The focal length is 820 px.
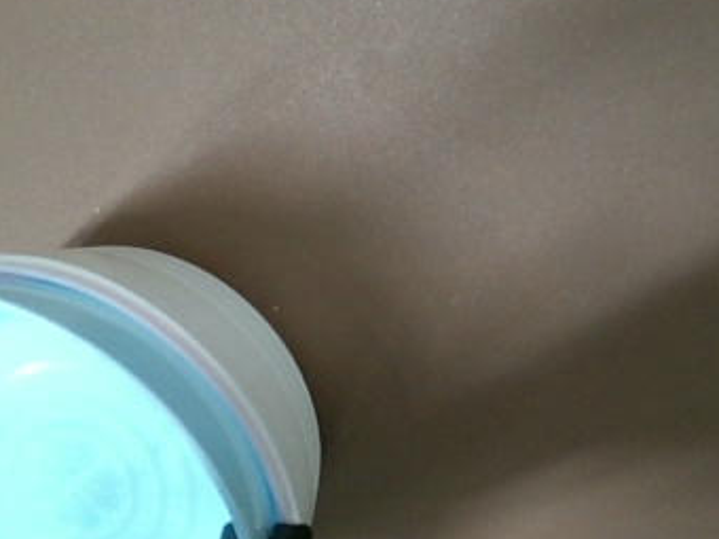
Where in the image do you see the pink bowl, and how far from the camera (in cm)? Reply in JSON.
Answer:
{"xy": [250, 425], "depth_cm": 15.7}

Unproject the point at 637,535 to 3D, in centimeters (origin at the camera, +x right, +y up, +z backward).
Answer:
(6.5, -6.3, -19.4)

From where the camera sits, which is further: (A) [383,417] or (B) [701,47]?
(A) [383,417]

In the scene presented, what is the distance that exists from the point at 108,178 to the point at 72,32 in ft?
0.122

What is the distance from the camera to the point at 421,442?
8.05 inches

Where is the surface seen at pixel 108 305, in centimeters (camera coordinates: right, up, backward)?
(-4.8, -0.7, -15.6)

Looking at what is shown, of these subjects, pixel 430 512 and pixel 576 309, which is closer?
pixel 576 309

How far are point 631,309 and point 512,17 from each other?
0.218 ft

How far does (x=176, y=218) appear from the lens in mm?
208

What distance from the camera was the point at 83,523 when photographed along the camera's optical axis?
199mm

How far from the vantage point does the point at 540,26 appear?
0.167 meters

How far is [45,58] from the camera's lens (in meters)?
0.206

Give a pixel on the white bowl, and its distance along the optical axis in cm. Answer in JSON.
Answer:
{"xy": [233, 339], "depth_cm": 18.1}

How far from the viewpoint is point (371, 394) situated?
205 millimetres

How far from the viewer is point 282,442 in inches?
6.59

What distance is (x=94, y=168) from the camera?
211mm

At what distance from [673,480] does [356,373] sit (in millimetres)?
77

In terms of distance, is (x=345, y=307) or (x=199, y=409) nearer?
(x=199, y=409)

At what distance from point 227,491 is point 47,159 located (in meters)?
0.121
